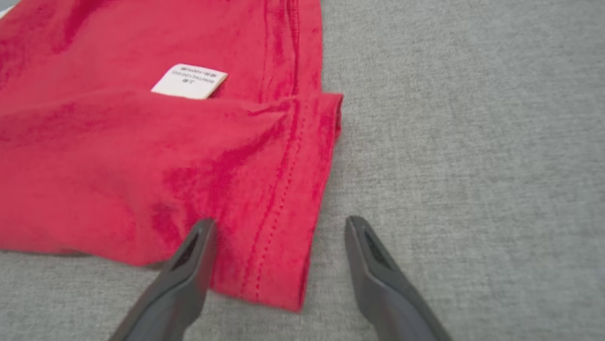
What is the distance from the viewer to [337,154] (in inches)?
4.79

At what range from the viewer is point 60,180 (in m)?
0.127

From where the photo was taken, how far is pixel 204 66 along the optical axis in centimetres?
16.0

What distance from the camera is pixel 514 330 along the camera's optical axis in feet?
0.277

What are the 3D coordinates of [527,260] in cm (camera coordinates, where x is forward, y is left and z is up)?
(9.3, -6.4, -2.6)

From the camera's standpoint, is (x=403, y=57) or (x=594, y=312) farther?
(x=403, y=57)

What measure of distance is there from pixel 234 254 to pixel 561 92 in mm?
131

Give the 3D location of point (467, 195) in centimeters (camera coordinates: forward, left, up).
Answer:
(10.6, -5.3, -0.8)

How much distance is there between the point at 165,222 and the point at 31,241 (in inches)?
2.51

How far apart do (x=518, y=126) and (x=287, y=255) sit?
0.092 meters

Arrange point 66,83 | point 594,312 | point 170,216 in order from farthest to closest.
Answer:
point 66,83, point 170,216, point 594,312

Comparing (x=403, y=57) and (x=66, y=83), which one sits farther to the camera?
(x=66, y=83)

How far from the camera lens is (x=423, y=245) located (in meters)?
0.099

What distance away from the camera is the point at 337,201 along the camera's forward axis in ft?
0.366

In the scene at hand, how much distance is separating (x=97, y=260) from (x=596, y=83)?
0.198m

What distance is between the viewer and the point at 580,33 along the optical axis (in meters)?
0.141

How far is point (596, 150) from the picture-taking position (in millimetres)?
109

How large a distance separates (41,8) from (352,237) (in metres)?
0.243

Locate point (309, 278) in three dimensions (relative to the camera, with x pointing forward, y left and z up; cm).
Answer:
(9.9, -0.2, -3.4)

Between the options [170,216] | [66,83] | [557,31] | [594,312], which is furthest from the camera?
[66,83]

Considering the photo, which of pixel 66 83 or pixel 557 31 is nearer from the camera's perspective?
pixel 557 31

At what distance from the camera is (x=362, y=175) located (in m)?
0.115
